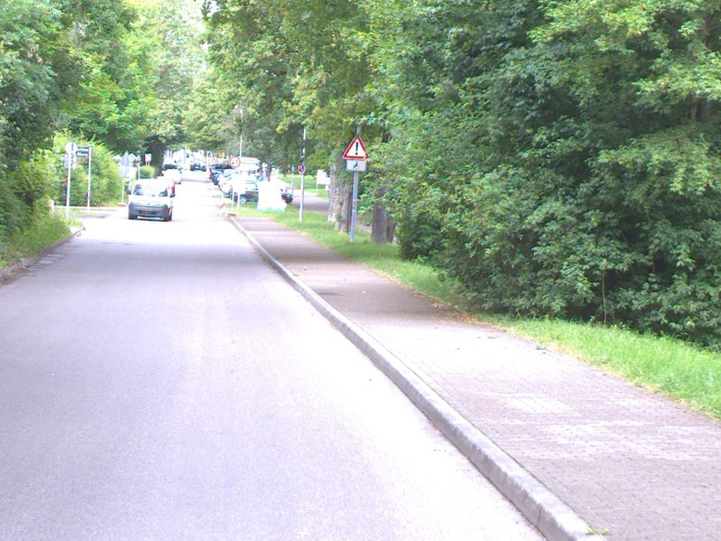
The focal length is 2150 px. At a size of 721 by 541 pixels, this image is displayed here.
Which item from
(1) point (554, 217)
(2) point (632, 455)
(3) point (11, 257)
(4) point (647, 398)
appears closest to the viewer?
(2) point (632, 455)

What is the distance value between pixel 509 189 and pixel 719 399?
11772 millimetres

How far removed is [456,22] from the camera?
2758 centimetres

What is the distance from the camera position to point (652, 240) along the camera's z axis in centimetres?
2856

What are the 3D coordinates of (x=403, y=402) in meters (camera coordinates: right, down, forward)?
(0.36, 1.09, 17.92)

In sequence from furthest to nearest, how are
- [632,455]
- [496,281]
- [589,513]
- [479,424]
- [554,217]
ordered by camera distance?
[496,281]
[554,217]
[479,424]
[632,455]
[589,513]

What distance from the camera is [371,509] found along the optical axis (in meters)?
11.5

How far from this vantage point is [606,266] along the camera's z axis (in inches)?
1084

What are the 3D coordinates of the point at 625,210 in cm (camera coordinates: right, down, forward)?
(345, -77, 2802)

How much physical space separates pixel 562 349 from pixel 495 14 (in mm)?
6658

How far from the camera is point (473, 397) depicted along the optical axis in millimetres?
17155

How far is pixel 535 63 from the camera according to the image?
27.8 m

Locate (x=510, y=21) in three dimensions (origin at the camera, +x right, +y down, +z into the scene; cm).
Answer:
(196, -323, 2812)

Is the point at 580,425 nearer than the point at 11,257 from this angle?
Yes

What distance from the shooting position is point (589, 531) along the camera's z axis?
32.7ft

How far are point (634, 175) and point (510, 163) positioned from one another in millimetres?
2374

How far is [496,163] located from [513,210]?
176 cm

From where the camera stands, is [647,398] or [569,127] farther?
[569,127]

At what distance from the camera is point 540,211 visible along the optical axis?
2829 cm

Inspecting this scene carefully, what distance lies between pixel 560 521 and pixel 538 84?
1770 cm

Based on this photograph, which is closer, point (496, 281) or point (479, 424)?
point (479, 424)

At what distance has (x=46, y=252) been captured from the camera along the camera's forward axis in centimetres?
4855

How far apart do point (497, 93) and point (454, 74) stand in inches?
87.8
